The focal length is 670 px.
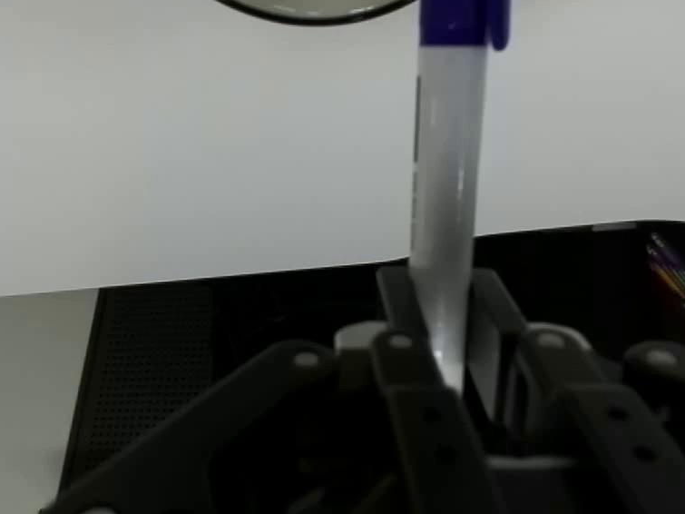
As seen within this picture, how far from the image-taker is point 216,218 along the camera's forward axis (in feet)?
1.59

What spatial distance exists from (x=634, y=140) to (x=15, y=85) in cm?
35.4

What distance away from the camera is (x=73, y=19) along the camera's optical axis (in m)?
0.31

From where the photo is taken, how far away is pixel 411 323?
13.9cm

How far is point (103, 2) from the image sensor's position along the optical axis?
303 millimetres

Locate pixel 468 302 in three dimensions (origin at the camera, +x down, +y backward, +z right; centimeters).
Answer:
(1.1, -16.2, 3.0)

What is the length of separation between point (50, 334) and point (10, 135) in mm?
659

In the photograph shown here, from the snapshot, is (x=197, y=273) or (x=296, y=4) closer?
(x=296, y=4)

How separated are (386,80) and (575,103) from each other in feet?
0.35

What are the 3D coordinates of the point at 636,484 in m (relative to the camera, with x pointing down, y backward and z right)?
(0.028, -0.084, 0.036)

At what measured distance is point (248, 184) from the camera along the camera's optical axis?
0.44 metres

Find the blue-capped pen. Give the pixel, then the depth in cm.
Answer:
(447,151), 14.8 cm

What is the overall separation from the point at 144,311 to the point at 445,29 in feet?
2.54

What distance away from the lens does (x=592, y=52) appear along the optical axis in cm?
33.1

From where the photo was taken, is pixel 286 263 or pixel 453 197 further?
pixel 286 263

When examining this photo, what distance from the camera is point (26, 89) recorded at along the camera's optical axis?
358 millimetres

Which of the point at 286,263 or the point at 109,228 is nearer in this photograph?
the point at 109,228

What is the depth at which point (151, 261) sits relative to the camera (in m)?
0.55
